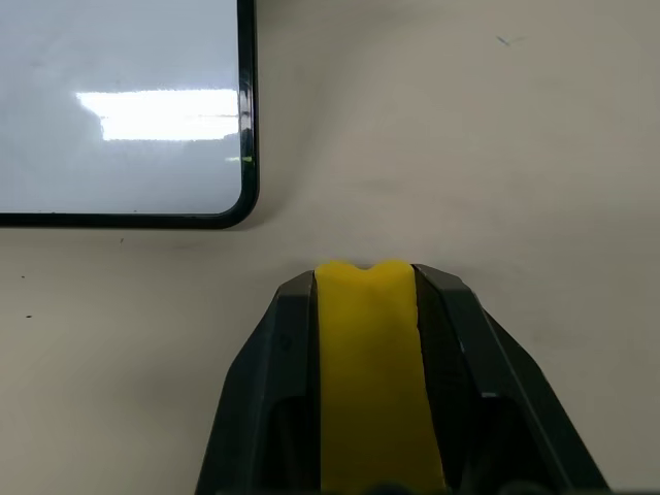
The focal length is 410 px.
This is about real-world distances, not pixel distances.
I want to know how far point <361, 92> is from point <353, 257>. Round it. Approx. 5 cm.
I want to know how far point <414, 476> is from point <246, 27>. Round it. Approx. 10 cm.
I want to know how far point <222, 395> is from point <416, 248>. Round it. Approx. 7 cm.
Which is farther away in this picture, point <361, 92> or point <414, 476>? Point <361, 92>.
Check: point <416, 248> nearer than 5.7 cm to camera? No.
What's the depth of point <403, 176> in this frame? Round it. Approx. 11 cm.
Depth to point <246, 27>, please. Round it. Approx. 10 cm.
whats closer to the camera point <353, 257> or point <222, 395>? Point <222, 395>.
